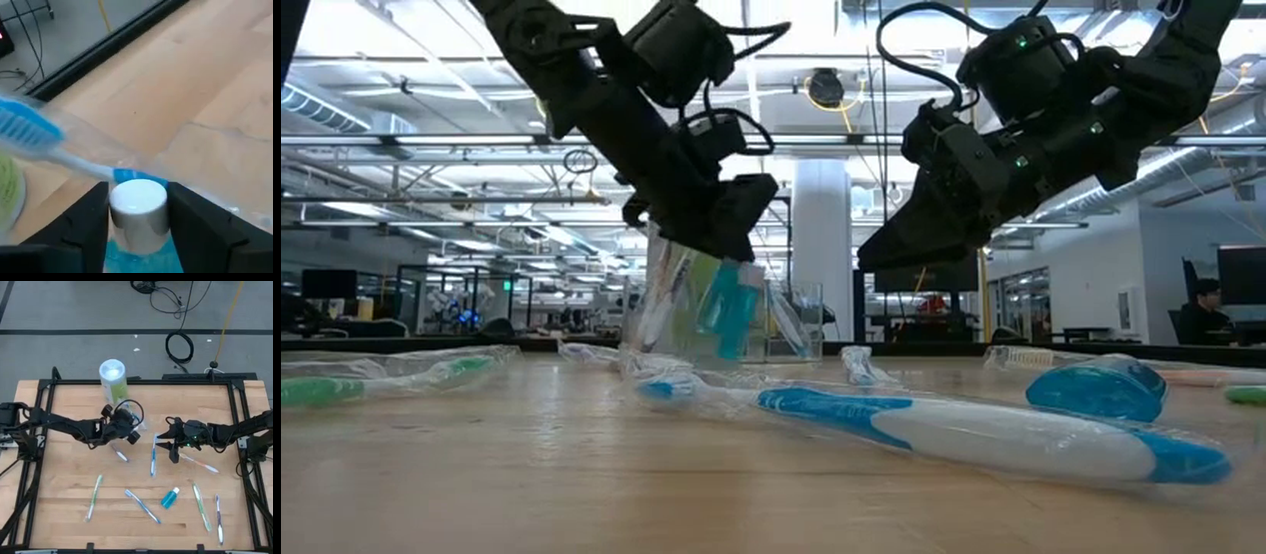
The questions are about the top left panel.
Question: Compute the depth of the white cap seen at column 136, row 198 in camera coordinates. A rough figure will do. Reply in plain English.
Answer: From where the picture was taken, the white cap seen at column 136, row 198 is about 10 cm away.

